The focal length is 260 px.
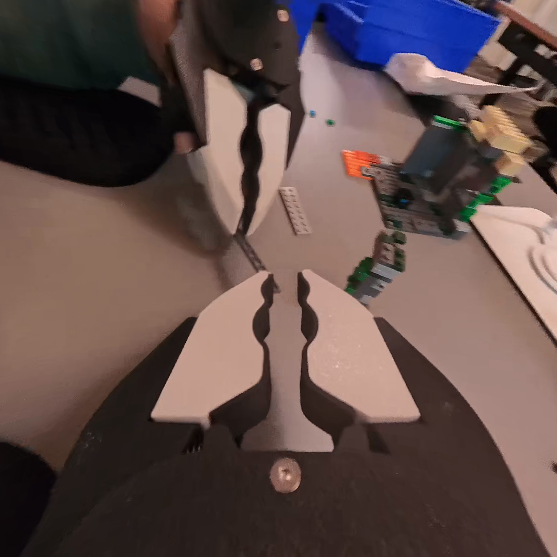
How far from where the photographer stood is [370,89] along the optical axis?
0.491 metres

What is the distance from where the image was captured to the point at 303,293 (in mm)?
122

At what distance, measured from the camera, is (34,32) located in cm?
22.6

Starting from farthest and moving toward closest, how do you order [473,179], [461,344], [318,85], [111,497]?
[318,85]
[473,179]
[461,344]
[111,497]

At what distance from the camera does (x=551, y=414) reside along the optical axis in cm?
20.1

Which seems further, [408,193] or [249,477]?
[408,193]

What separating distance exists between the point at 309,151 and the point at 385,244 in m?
0.222

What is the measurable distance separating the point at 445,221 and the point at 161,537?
359 mm

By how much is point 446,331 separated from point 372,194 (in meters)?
0.175

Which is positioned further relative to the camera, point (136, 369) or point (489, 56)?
point (489, 56)

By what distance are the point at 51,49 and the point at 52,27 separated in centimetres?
1.6

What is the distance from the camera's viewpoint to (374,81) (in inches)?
20.38

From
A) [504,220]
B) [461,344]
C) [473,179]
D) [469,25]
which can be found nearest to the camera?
[461,344]

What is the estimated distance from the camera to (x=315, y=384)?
6.9 centimetres

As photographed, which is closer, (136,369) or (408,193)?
(136,369)

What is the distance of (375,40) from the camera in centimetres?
49.7

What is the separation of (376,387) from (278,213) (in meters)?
0.216

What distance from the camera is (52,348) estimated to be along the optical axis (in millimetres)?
157

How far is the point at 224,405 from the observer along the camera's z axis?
6.4 cm

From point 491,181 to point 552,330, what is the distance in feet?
0.522

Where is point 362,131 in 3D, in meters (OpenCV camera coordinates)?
(0.126, -0.216, 0.396)

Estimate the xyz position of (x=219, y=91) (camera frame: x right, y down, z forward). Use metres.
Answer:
(-0.034, -0.110, 0.161)

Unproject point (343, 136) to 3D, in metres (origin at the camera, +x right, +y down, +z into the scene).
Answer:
(0.093, -0.198, 0.374)
